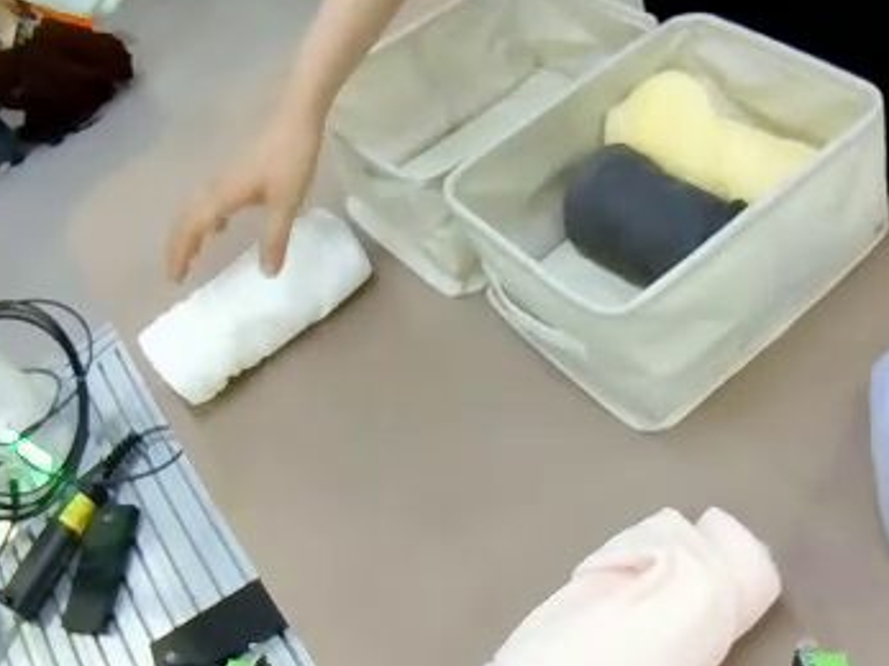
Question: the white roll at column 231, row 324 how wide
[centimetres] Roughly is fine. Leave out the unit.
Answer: 9

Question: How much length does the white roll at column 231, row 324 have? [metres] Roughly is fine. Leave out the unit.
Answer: 0.21

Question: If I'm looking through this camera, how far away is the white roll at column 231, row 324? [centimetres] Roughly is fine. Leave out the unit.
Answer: 77

